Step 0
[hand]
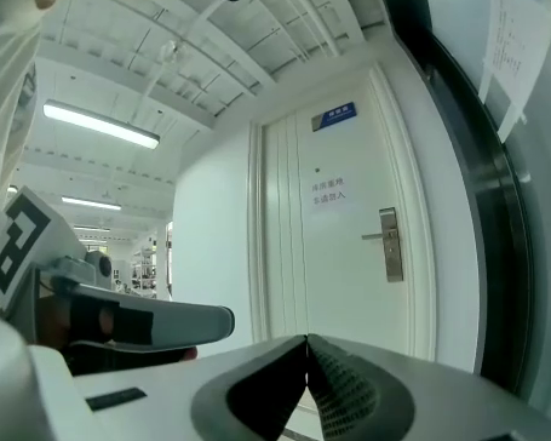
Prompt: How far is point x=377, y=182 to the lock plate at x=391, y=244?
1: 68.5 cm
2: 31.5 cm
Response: 2

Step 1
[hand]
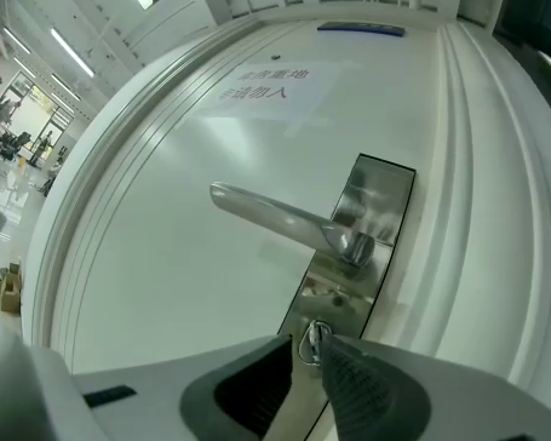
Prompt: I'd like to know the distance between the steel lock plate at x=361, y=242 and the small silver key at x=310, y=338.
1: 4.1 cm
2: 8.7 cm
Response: 2

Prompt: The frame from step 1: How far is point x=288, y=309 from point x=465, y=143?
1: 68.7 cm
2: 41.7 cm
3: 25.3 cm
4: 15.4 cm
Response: 3

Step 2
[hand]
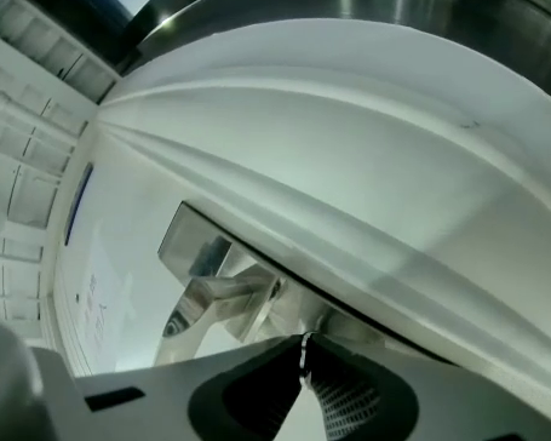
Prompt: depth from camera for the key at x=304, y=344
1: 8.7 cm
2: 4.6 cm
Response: 1

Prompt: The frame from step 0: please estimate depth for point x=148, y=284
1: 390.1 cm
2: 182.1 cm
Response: 1

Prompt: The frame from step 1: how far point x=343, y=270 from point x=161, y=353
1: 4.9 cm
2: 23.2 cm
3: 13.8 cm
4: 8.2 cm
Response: 2

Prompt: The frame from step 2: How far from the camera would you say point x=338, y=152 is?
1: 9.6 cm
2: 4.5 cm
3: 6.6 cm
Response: 1

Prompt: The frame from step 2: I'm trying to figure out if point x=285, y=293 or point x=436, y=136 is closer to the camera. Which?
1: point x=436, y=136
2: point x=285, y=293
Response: 1

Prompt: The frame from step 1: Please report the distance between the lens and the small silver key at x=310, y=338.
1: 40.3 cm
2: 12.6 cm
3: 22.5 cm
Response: 2

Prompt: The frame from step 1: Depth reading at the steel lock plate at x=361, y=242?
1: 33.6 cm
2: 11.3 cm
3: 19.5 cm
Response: 2

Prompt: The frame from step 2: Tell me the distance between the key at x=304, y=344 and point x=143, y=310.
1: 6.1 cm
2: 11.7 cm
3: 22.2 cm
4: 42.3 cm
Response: 3

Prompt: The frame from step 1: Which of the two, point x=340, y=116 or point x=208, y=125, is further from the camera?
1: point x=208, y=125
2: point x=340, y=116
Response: 1

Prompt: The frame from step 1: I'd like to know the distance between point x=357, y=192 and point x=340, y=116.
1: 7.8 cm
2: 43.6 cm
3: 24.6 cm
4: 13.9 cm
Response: 4

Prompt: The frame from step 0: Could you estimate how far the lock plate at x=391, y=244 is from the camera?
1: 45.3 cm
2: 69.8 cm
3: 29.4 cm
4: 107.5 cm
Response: 2

